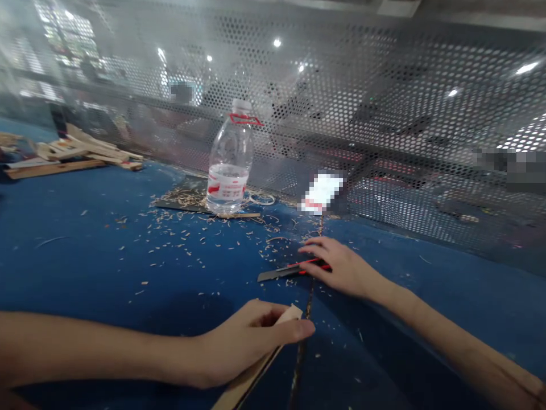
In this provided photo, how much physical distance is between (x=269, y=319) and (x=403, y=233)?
59.0 cm

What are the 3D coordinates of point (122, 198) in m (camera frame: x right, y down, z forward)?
(-0.397, -0.023, 0.433)

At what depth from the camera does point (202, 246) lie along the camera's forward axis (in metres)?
0.34

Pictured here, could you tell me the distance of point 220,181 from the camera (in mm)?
373

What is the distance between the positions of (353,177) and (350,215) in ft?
0.65

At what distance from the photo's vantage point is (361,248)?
471 mm

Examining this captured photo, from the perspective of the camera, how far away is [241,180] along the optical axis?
396mm

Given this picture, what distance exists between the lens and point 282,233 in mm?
439

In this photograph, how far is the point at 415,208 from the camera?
0.86 m

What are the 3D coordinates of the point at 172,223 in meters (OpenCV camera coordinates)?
(-0.231, 0.055, 0.387)

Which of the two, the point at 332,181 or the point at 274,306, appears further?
the point at 332,181

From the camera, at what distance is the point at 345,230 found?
0.53 meters

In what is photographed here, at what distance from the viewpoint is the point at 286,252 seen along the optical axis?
0.38m

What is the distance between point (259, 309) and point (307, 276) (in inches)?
6.32

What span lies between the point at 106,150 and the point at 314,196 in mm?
776

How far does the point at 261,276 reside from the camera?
1.024ft

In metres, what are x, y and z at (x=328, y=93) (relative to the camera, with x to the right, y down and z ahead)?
(0.675, -1.844, 2.321)

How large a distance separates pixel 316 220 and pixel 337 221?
0.07 metres

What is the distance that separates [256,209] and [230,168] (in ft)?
0.54
